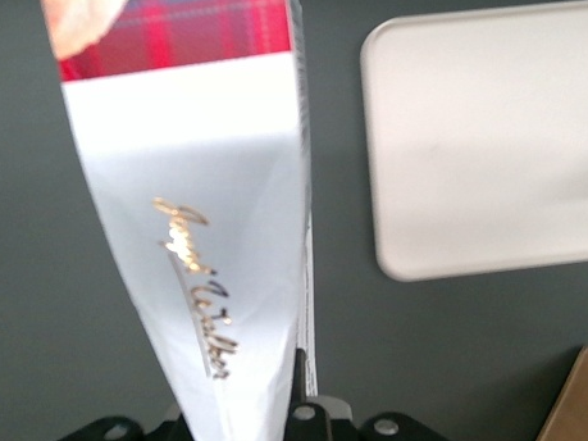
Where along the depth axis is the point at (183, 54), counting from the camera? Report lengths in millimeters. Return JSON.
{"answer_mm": 74}
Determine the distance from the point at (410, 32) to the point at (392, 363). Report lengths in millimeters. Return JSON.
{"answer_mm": 355}
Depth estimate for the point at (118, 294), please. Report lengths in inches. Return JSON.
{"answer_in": 21.2}
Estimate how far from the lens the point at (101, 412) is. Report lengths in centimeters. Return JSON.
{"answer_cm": 56.6}
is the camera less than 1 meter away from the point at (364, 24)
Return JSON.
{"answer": true}
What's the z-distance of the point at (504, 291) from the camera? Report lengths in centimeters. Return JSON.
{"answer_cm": 54.6}
